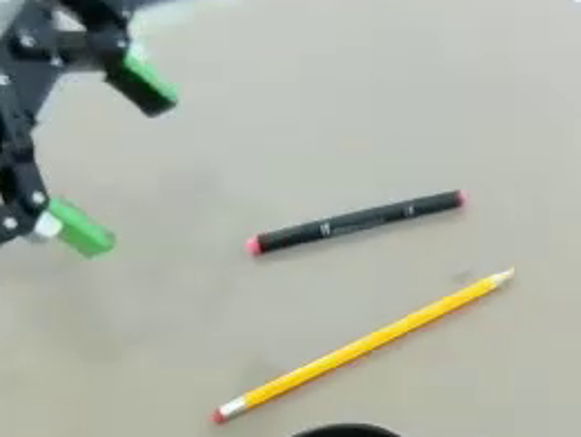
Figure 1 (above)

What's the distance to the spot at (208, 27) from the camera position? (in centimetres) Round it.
69
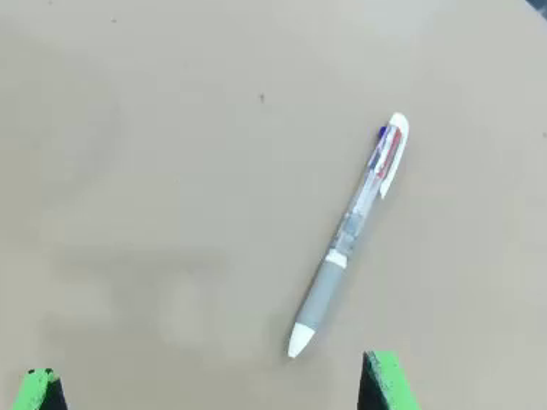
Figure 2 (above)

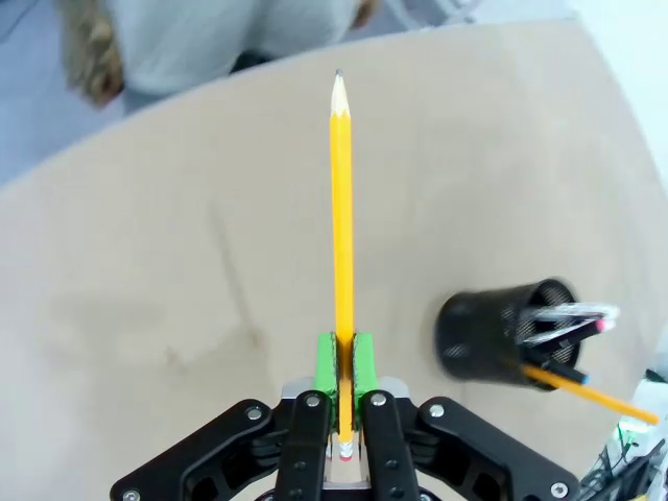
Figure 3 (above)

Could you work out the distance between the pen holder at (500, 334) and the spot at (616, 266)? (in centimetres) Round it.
36
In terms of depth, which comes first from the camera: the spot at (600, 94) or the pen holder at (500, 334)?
pen holder at (500, 334)
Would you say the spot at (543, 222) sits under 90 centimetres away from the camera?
yes
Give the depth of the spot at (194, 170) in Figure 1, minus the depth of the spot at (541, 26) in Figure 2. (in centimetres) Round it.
22
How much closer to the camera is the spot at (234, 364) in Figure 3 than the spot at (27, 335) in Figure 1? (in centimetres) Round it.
24
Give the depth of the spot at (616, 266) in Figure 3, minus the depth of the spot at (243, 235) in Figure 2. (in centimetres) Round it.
18
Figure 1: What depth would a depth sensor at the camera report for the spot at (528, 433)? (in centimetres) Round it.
37
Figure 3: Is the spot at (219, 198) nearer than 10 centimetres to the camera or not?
no
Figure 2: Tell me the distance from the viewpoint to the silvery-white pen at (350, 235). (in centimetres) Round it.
27
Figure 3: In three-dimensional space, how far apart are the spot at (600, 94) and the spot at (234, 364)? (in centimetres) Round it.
70
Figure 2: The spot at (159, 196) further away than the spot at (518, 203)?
no
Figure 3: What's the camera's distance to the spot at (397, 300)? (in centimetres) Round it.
30
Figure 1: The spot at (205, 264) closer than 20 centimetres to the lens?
no
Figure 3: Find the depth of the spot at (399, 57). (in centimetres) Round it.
34
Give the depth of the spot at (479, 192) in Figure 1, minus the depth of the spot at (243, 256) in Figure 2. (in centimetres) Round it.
23
